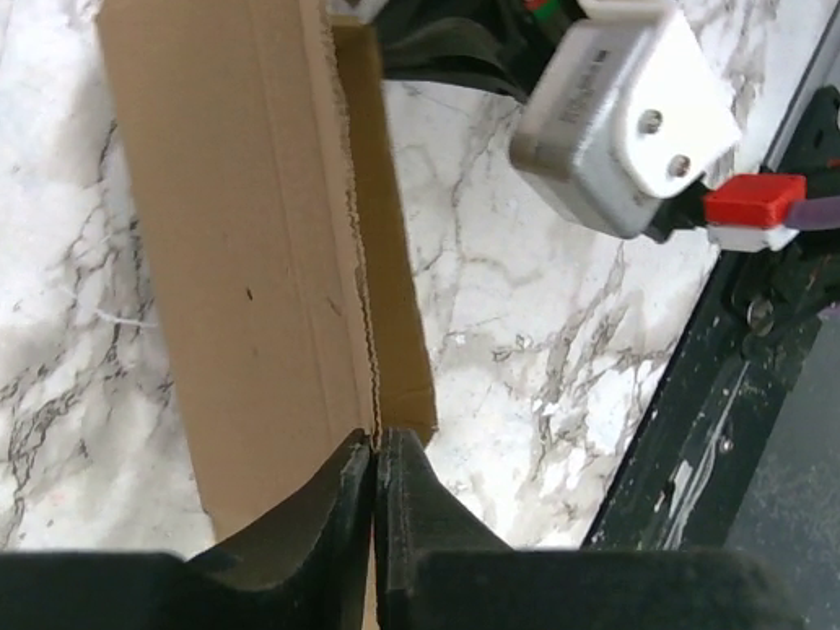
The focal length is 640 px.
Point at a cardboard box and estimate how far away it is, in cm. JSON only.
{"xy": [264, 179], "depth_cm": 17.3}
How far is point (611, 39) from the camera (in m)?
0.155
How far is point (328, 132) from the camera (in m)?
0.149
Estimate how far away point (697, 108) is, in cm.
15.7
